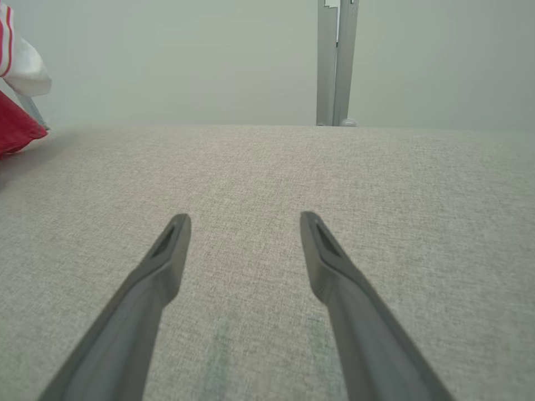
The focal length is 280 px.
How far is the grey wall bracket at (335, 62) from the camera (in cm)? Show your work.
Actual size ≈ 7.1 cm
Edge pixels: (317, 62), (353, 63)
Size in pixels = √((353 − 317)² + (63 − 62)²) = 36 px
Distance from the camera = focal length × actual size ÷ size in pixels = 280 × 7.1 ÷ 36 = 55.2 cm
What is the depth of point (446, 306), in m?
0.14
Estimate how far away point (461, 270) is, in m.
0.15
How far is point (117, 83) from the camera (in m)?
0.80
